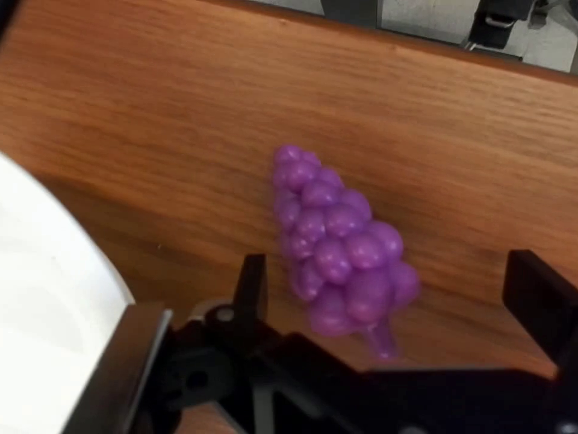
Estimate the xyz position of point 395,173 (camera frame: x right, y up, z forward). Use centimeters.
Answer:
(4.3, 1.8, 17.8)

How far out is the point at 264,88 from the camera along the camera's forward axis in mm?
185

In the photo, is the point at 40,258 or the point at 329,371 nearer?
the point at 329,371

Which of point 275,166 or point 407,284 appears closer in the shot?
point 407,284

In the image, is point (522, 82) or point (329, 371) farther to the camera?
point (522, 82)

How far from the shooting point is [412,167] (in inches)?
6.94

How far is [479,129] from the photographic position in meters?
0.170

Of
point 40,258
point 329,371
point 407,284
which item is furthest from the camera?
point 40,258

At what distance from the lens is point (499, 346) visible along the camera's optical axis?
177 millimetres

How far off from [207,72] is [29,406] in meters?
0.170

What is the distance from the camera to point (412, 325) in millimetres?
183

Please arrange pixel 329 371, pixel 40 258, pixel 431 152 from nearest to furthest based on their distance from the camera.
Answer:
pixel 329 371
pixel 431 152
pixel 40 258

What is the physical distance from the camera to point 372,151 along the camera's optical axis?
0.179 m

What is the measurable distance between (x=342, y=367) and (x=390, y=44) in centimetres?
13.4

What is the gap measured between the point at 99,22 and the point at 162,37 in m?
0.030

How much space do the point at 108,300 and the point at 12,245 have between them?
3.83 inches

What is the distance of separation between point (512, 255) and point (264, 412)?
104mm

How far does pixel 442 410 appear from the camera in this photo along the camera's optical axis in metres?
0.082

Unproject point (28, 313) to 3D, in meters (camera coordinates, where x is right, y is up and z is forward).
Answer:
(-0.116, -0.043, 0.204)

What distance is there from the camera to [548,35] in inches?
33.59

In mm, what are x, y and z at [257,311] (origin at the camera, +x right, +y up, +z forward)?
(-8, -26, 123)

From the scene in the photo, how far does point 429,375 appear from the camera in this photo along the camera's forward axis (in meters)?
0.093

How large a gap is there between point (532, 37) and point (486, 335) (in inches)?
35.13
